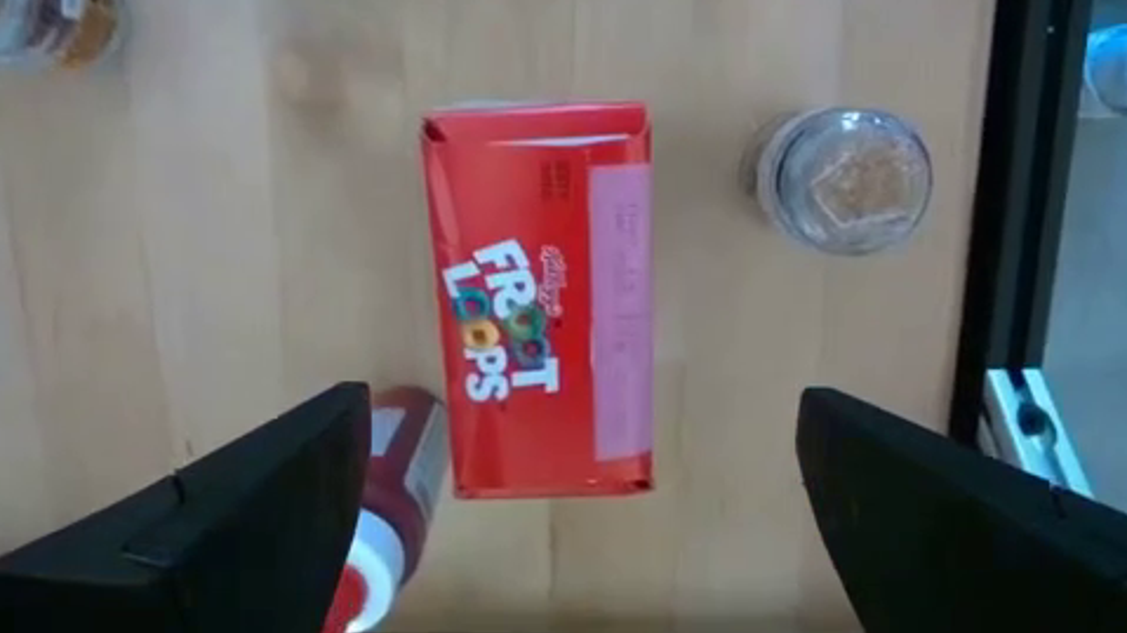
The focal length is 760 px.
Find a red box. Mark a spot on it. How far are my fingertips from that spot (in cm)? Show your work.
Where the fingertips would meet: pixel (581, 418), depth ≈ 11.0 cm
Red box: pixel (537, 168), depth ≈ 13.3 cm
Forward = object depth − fingertip depth = 13.3 − 11.0 = 2.3 cm
Right of the fingertips ≈ -0.5 cm
Down from the fingertips ≈ -3.9 cm
Straight-line distance = √(forward² + right² + down²) = √(2.3² + (-0.5)² + (-3.9)²) = 4.6 cm
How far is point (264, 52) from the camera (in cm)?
25.1
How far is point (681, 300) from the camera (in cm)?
26.4
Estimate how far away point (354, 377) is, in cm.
27.3
